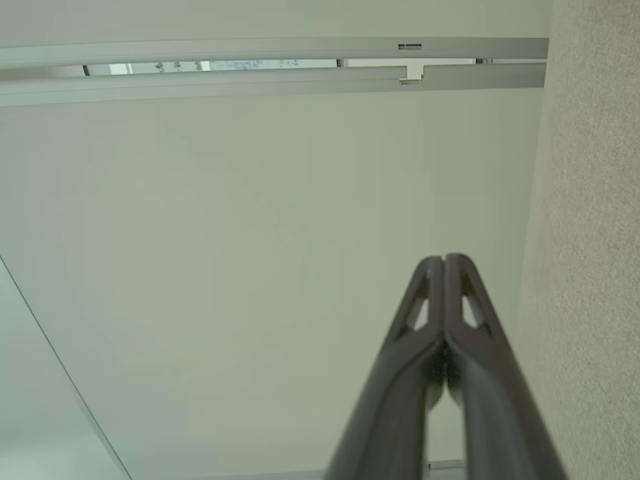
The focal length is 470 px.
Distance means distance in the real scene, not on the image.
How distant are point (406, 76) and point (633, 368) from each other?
57.5cm

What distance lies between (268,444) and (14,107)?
87.7cm

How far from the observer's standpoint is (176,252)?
932 mm

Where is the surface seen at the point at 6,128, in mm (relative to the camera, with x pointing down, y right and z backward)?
(-176, -483, -839)

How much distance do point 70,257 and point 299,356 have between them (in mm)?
465

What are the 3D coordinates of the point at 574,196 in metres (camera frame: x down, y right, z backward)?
(-0.031, 0.179, -0.304)

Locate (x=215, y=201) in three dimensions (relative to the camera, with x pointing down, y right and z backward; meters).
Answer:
(-0.067, -0.173, -0.862)

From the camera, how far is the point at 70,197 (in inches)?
35.22

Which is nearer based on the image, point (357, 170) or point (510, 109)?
point (510, 109)

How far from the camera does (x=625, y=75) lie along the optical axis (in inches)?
8.76

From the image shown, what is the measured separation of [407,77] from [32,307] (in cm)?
85.0

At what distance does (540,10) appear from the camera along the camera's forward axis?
0.622 meters

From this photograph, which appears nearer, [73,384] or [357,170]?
[357,170]

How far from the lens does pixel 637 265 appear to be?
0.219 meters

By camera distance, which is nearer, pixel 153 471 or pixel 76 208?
pixel 76 208

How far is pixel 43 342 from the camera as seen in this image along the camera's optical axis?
3.600 feet

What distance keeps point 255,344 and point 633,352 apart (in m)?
0.872

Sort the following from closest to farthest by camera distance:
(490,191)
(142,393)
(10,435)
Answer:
1. (490,191)
2. (142,393)
3. (10,435)

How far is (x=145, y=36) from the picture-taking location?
73.3cm

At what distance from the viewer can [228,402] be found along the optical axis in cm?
114.2

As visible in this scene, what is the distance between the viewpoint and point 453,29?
65.7 centimetres

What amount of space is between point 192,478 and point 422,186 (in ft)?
3.302

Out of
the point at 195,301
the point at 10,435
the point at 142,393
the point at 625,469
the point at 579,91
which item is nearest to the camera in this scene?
the point at 625,469
